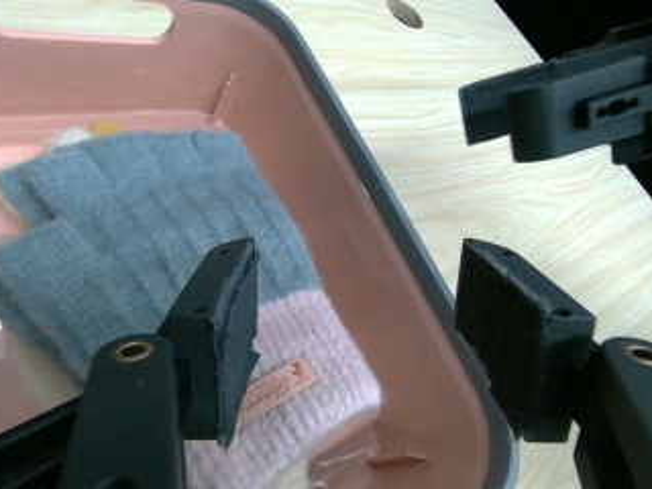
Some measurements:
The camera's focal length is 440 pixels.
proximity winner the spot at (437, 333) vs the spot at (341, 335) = the spot at (341, 335)
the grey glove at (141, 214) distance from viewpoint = 6.8 inches
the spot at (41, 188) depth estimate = 6.7 inches
